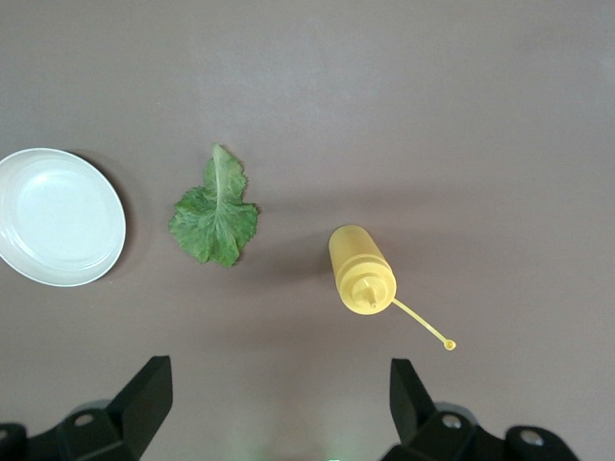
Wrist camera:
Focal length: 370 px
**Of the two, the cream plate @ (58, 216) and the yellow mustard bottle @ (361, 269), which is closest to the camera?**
the yellow mustard bottle

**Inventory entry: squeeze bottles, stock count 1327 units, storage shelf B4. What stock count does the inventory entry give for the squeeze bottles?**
The entry gives a stock count of 1327 units.

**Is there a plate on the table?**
Yes, there is a round plate on the left side.

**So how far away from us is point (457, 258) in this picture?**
around 56.5 centimeters

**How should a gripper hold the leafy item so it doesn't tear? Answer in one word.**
Gently

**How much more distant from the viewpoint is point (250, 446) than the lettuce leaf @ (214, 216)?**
around 12.0 centimeters

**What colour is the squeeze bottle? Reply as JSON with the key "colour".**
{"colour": "yellow"}

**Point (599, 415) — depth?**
around 64.1 centimeters

